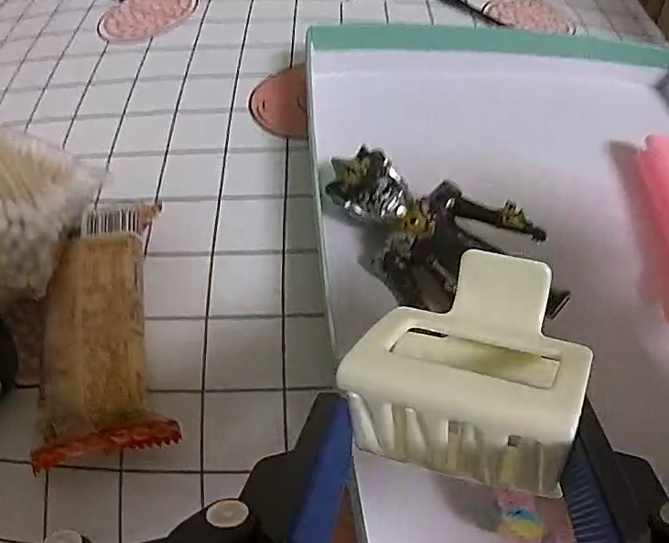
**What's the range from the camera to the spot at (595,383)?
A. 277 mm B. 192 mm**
B.

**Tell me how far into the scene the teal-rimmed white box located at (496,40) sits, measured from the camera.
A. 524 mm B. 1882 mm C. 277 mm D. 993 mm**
C.

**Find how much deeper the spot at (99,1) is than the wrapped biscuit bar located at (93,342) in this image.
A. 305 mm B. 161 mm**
B.

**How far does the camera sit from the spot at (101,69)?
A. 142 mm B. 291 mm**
B.

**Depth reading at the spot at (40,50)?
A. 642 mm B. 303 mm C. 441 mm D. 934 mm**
B.

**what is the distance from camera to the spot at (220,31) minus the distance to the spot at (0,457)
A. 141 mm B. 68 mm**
A.

